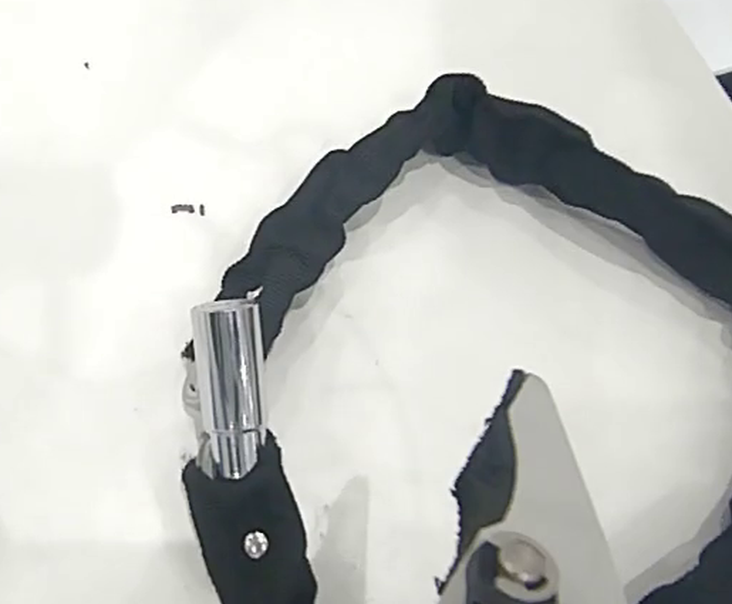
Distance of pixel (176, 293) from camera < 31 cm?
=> yes
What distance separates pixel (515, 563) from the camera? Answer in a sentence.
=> It's roughly 9.1 cm from the lens.
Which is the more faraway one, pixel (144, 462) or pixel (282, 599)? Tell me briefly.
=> Pixel (144, 462), I'd say.
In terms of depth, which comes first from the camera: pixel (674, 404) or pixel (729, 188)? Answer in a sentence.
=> It's pixel (674, 404).
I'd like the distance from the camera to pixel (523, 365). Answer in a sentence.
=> Its depth is about 23.9 cm.
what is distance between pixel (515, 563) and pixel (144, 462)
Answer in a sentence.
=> My estimate is 13.9 cm.
